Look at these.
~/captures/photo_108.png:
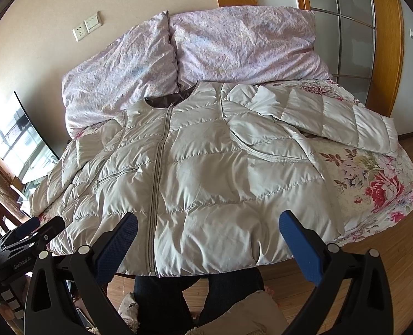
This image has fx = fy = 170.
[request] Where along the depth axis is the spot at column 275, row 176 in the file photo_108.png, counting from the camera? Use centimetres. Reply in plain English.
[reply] Depth: 25.1 cm.
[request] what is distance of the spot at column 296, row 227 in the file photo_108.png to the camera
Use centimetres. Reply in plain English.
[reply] 8.4 cm.
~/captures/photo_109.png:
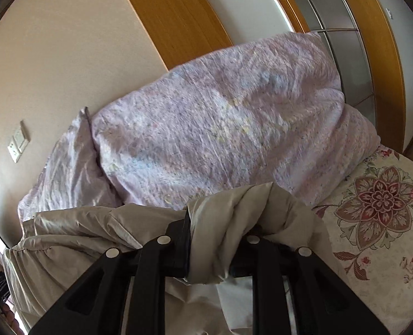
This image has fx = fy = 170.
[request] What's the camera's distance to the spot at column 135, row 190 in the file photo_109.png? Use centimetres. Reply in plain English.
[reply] Close to 28.3 cm.
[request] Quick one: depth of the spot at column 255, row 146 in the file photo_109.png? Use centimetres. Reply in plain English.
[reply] Approximately 23.1 cm.
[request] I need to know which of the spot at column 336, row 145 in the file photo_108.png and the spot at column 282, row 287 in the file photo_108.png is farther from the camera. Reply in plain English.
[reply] The spot at column 282, row 287 in the file photo_108.png, by depth.
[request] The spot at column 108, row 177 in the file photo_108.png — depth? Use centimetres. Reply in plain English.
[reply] 33.1 cm or so.
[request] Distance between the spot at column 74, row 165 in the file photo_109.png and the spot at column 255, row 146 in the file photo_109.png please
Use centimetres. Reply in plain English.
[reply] About 34.9 cm, straight-line.
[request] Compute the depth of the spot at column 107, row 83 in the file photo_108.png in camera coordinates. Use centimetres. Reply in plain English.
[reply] Somewhere near 55.9 cm.
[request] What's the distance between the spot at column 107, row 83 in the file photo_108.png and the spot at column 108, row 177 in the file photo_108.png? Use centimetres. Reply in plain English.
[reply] Roughly 48.3 cm.
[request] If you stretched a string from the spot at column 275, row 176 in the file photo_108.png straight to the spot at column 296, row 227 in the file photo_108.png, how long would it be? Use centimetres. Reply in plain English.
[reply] That's roughly 17.7 cm.
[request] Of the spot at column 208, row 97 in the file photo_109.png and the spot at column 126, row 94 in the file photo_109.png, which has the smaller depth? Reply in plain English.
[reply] The spot at column 208, row 97 in the file photo_109.png, it seems.
